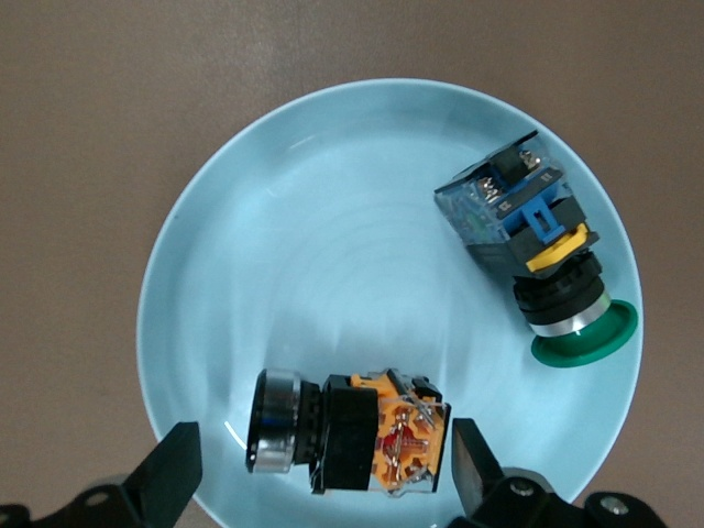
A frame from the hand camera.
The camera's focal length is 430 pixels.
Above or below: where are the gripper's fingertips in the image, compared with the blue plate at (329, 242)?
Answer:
below
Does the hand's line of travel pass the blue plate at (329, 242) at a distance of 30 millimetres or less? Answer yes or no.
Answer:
no
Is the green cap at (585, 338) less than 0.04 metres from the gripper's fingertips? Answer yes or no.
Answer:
no
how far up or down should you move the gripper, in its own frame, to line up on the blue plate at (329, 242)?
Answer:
up: 7.2 centimetres
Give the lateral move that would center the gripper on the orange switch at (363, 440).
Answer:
right: 1.3 centimetres
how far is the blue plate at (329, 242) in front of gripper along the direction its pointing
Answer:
0.8 centimetres
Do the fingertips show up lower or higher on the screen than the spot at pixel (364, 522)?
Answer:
higher
